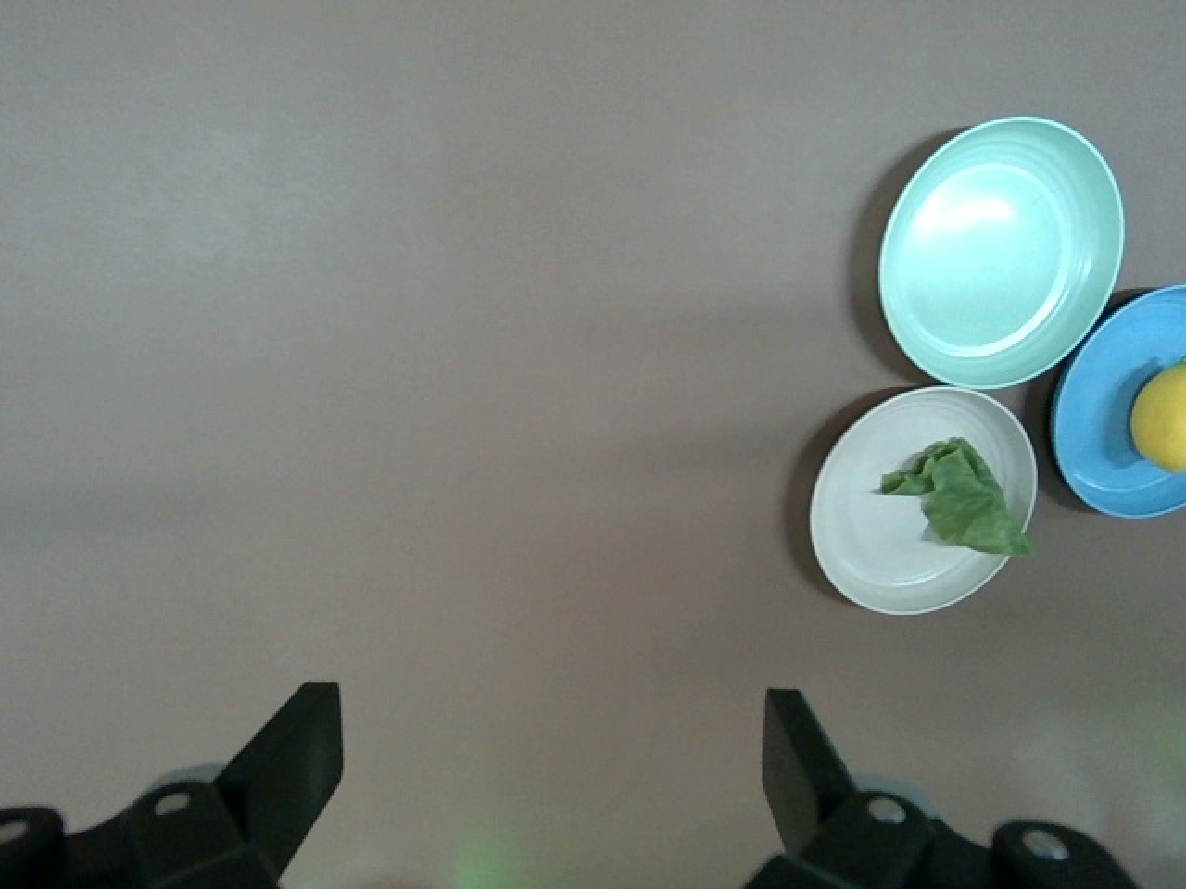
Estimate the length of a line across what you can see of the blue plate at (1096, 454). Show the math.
Real size ≈ 17.7 cm
Edge pixels: (1117, 310), (1117, 515)
Apparent size = 515 - 310 = 205 px
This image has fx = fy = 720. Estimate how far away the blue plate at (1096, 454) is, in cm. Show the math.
Distance = focal length · real size / apparent size = 720 · 17.7 / 205 = 62.2 cm
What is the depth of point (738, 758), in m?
0.66
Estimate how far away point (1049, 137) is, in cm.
51.9
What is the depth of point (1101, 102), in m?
0.54
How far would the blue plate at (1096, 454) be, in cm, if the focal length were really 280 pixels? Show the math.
Distance = focal length · real size / apparent size = 280 · 17.7 / 205 = 24.2 cm
